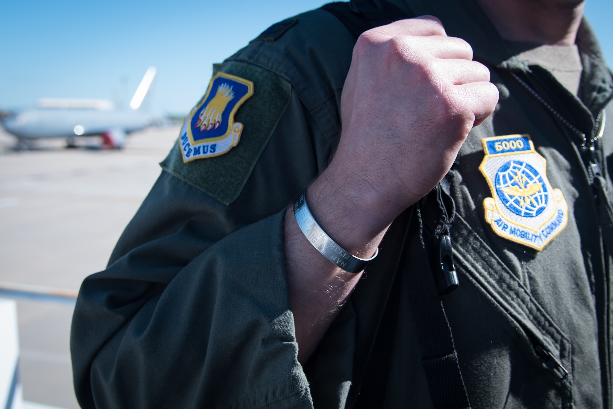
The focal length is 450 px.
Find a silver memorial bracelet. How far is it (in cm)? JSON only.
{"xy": [326, 241], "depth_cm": 27.2}
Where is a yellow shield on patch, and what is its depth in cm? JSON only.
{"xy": [215, 118], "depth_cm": 33.9}
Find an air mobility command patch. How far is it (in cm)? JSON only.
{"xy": [520, 192], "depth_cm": 34.2}
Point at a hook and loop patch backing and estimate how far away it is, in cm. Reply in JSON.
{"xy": [230, 130], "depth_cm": 32.8}
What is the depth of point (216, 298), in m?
0.285
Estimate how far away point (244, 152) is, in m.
0.324
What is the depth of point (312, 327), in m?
0.303
